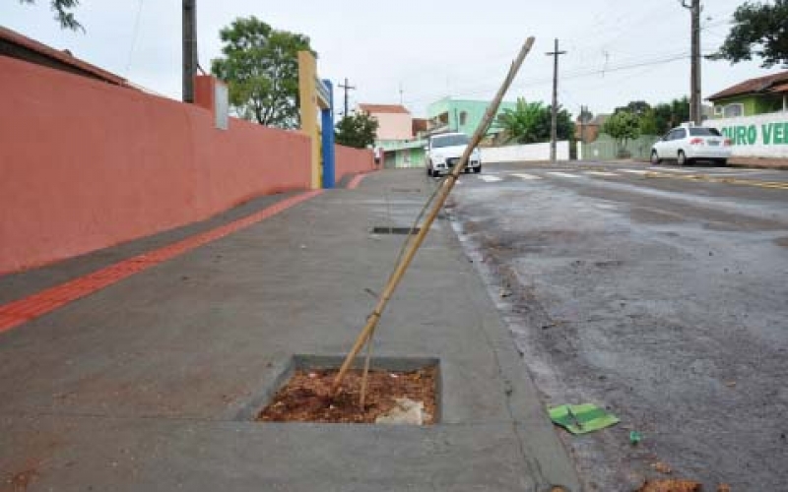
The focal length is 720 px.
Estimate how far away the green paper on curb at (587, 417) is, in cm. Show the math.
Edge pixels: (551, 420), (617, 417)
Real size: about 29.9 cm
Apparent size = sqrt((617 - 551)^2 + (420 - 417)^2) = 66 px
Depth = focal length * real size / apparent size = 720 * 29.9 / 66 = 326.2 cm
